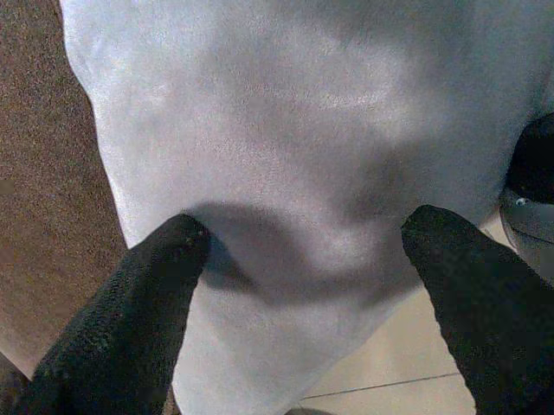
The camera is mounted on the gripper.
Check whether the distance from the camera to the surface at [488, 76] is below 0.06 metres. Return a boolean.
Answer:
False
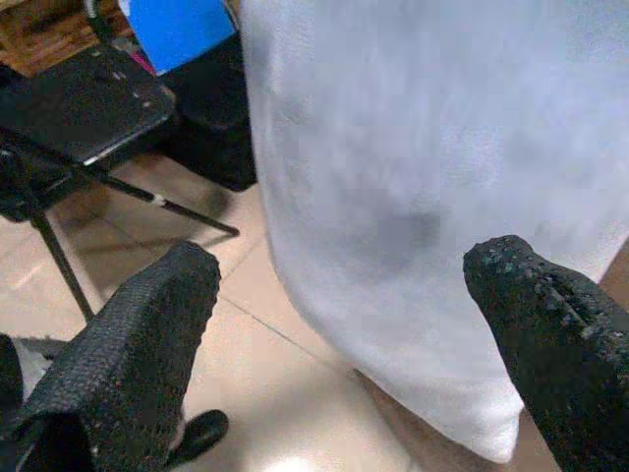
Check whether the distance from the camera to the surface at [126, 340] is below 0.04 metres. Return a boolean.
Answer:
False
